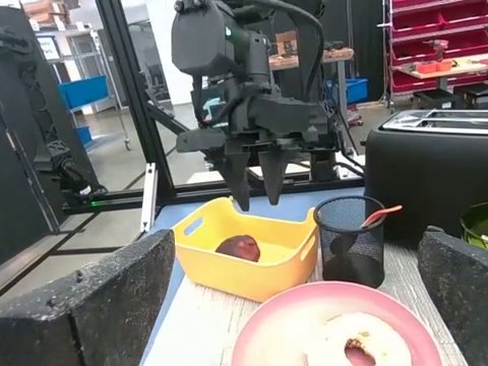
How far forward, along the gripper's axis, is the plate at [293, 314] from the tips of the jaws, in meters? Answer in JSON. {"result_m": 0.207}
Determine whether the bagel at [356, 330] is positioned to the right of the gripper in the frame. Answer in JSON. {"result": true}
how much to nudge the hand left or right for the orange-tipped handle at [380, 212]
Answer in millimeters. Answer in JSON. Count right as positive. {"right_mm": 129}
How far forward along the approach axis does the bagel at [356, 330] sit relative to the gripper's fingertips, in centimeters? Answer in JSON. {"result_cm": 16.2}
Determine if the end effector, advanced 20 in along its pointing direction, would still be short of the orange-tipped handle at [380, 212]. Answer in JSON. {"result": false}
